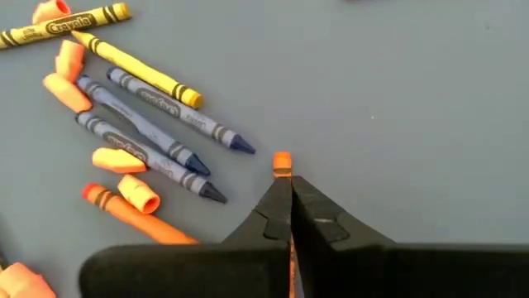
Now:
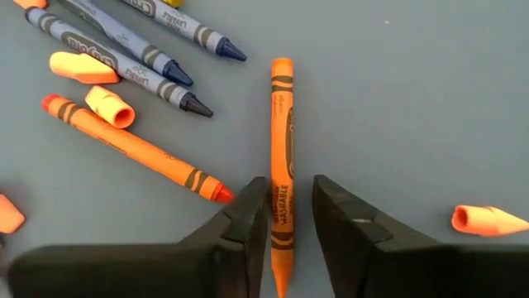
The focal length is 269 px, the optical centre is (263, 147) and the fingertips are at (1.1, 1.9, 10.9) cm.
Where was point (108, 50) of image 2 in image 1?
[141, 146]
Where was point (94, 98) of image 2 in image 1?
[127, 187]
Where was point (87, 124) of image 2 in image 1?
[119, 210]
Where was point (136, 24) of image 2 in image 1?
[164, 123]
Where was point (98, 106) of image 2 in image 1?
[130, 195]
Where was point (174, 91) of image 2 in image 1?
[195, 181]
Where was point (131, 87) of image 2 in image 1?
[157, 176]
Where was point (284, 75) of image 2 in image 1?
[283, 167]
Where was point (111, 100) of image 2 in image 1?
[142, 190]
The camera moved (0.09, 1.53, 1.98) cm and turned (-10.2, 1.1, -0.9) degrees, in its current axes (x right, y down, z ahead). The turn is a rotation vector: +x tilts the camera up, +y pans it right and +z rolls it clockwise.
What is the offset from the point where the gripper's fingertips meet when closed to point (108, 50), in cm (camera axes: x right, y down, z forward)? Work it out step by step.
Same point in image 1: (141, 146)
Lens distortion: small
Corrected for the turn = (141, 146) rotated by (10.2, -1.1, 0.9) degrees = (133, 95)
Disparity in y = 95 - 50 = 45 px
Pixels from centre = 95 - 147 = -52 px
Depth = (focal length · move down - pixels from centre · move ahead) / disparity = (269 · 1.53 - (-52) · 1.98) / 45 = (411.57 - (-102.96)) / 45 = 514.53 / 45 = 11.4 cm
Right of the camera = (x - centre x) · depth / focal length = (108 - 263) · 11.4 / 269 = -6.6 cm
Down from the camera = (y - centre y) · depth / focal length = (50 - 147) · 11.4 / 269 = -4.1 cm
From the fingertips = (right, down, depth) - fingertips = (-6.6, -4.1, 11.4) - (1.1, 1.9, 10.9) = (-7.7, -6.0, 0.5) cm
Between the fingers? no
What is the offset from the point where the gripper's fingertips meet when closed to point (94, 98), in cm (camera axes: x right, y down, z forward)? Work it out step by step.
Same point in image 1: (127, 187)
Lens distortion: small
Corrected for the turn = (127, 187) rotated by (10.2, -1.1, 0.9) degrees = (122, 137)
Disparity in y = 137 - 98 = 39 px
Pixels from centre = 137 - 147 = -10 px
Depth = (focal length · move down - pixels from centre · move ahead) / disparity = (269 · 1.53 - (-10) · 1.98) / 39 = (411.57 - (-19.8)) / 39 = 431.37 / 39 = 11.1 cm
Right of the camera = (x - centre x) · depth / focal length = (94 - 263) · 11.1 / 269 = -7.0 cm
Down from the camera = (y - centre y) · depth / focal length = (98 - 147) · 11.1 / 269 = -2.0 cm
From the fingertips = (right, down, depth) - fingertips = (-7.0, -2.0, 11.1) - (1.1, 1.9, 10.9) = (-8.1, -3.9, 0.2) cm
Between the fingers? no
